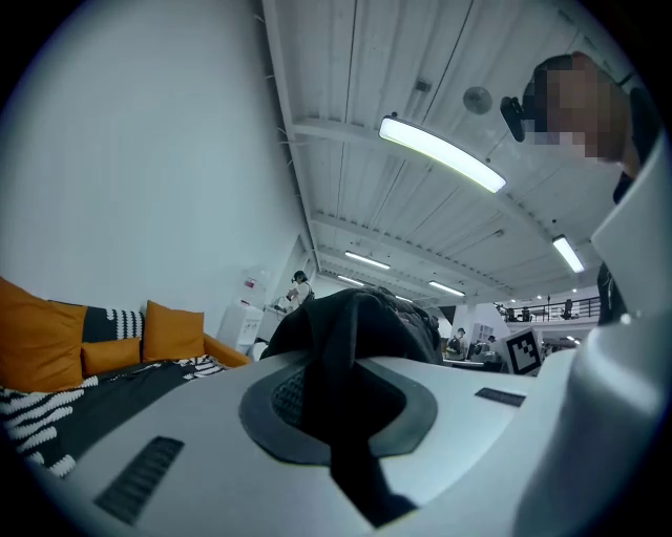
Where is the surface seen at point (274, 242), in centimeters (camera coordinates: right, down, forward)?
(-92.5, -41.2, 243.8)

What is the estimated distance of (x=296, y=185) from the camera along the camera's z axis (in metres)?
2.475

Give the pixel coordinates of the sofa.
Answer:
[106, 361]

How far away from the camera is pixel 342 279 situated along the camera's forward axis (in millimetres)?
5797

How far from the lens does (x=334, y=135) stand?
1.336 meters

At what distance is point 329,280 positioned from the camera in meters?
5.777

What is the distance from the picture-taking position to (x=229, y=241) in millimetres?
1430

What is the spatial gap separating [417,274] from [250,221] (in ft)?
15.049

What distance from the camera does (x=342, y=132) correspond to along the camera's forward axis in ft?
4.200

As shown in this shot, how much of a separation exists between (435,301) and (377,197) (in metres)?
4.873

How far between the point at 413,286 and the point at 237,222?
5.368 m

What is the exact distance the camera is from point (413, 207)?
2170 mm

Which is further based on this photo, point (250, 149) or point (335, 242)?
point (335, 242)

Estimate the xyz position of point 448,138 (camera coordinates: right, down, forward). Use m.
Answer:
(0.980, -1.094, 0.927)

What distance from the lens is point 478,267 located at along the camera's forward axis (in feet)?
9.411

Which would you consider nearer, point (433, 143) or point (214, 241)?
point (433, 143)

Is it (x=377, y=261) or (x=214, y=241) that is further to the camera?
(x=377, y=261)

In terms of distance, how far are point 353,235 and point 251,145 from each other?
9.450 ft
